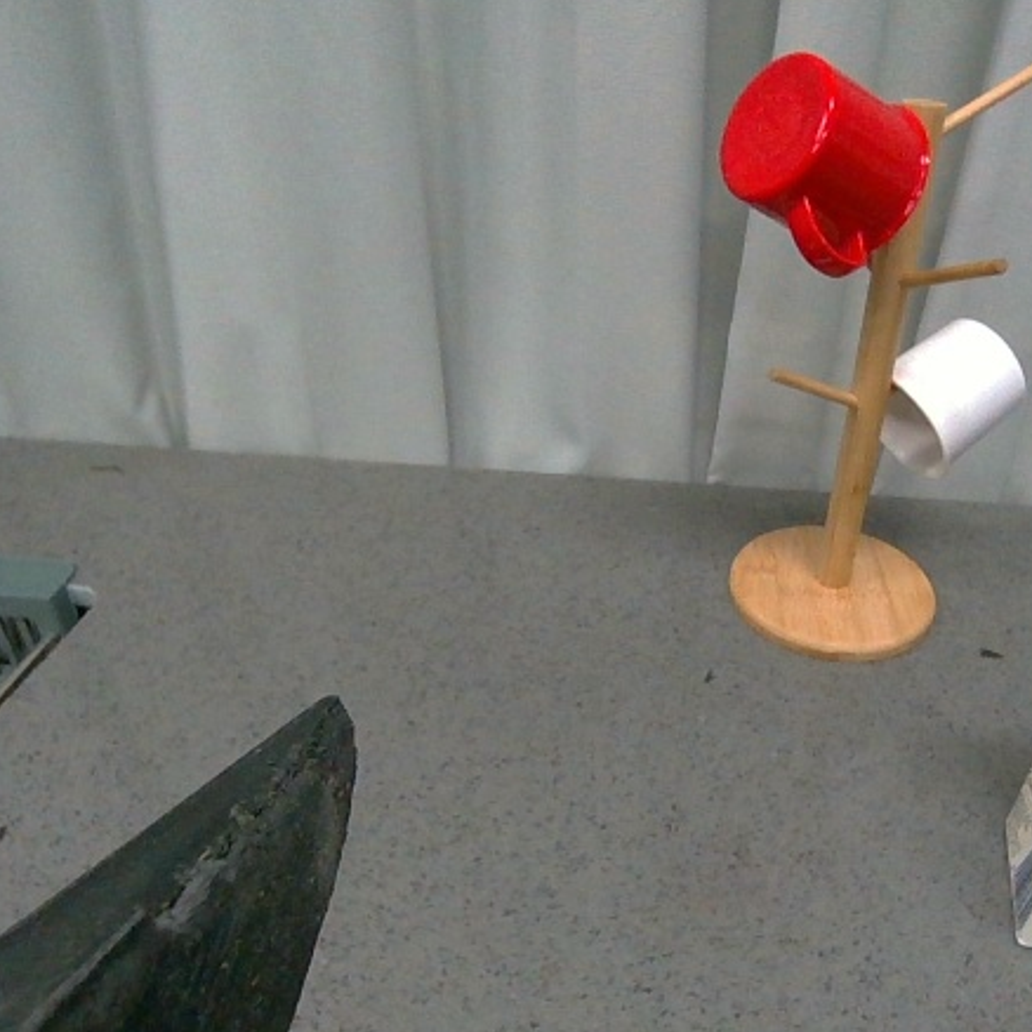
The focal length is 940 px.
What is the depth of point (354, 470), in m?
0.703
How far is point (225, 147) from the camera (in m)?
0.602
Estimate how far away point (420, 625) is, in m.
0.557
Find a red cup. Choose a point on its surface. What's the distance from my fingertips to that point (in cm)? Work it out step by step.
Where the fingertips would meet: at (747, 735), depth ≈ 10.2 cm
Red cup: at (828, 159), depth ≈ 39.3 cm
Ahead = object depth − fingertip depth = 39.3 − 10.2 = 29.1 cm
Right of the fingertips ≈ 6.4 cm
Down from the fingertips ≈ -18.9 cm
Distance = √(ahead² + right² + down²) = √(29.1² + 6.4² + (-18.9)²) = 35.3 cm
